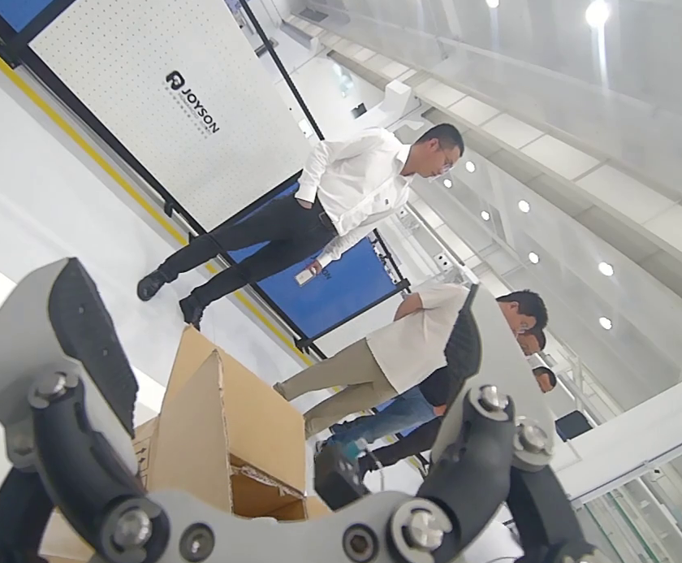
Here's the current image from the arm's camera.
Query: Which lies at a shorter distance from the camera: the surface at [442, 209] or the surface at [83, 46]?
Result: the surface at [83, 46]
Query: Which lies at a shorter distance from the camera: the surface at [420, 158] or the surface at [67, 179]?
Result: the surface at [67, 179]
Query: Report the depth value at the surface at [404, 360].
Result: 2.21 m
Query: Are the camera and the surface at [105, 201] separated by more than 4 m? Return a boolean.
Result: false
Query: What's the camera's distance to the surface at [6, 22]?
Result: 1.68 m
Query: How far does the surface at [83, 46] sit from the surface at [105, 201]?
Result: 0.86 m
